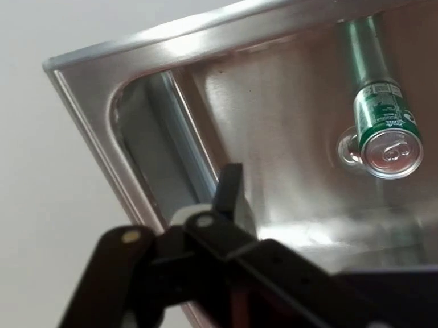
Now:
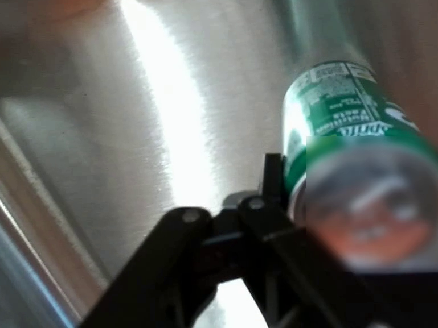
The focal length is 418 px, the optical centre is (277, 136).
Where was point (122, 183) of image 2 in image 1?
[261, 146]
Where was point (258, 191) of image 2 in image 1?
on the gripper
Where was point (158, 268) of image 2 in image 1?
on the gripper
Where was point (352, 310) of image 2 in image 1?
on the gripper
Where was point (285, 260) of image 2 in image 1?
on the gripper
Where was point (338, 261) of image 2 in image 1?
on the gripper
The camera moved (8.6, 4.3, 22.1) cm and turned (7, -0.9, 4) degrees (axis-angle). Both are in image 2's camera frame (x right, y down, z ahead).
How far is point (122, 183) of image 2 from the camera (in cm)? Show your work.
Match in image 1: (261, 146)
Lens distortion: small
Without the rotation = (261, 146) rotated by (-7, 0.9, -4) degrees = (270, 198)
Parallax in x = 270 - 122 = 148 px
Pixels from centre = 270 - 277 = -7 px
Depth = (focal length * move right - pixels from centre * move ahead) / parallax = (418 * 8.6 - (-7) * 22.1) / 148 = (3594.8 - (-154.7)) / 148 = 3749.5 / 148 = 25.3 cm
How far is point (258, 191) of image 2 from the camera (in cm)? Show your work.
Match in image 1: it moves with the camera, so can't triangulate
Depth: about 13.6 cm
